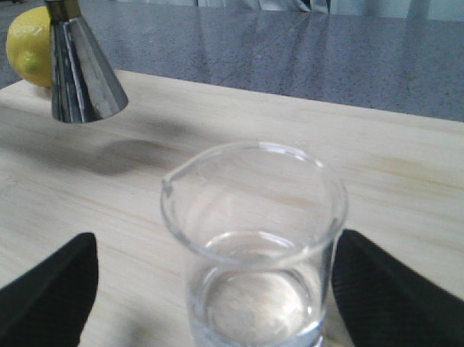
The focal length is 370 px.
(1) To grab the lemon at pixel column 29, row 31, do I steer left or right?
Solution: Going by the photo, left.
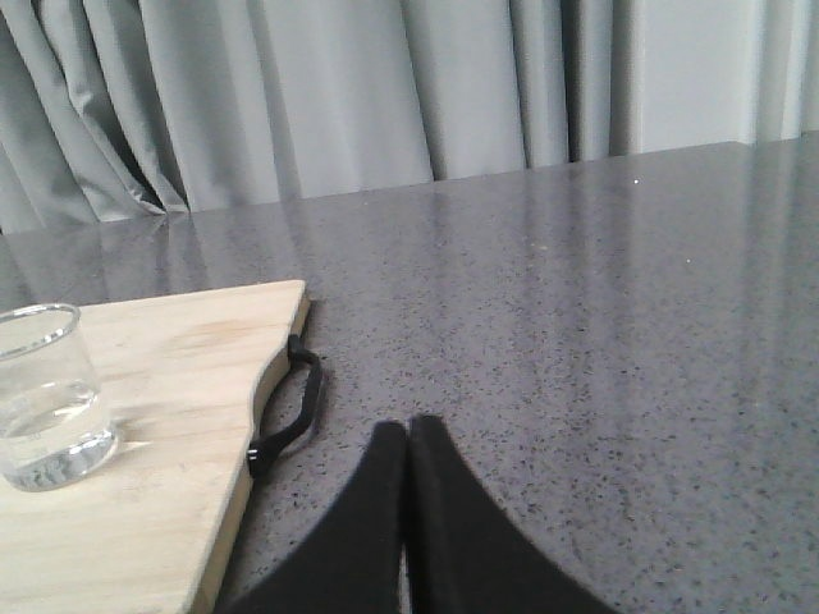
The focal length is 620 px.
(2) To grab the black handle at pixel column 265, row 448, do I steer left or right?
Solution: Going by the photo, left.
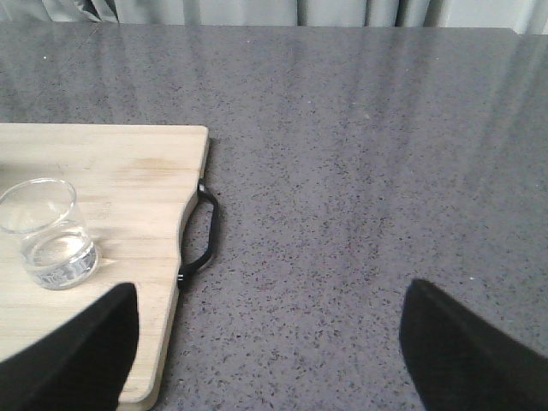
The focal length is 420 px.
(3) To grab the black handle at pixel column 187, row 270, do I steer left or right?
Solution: Going by the photo, left.
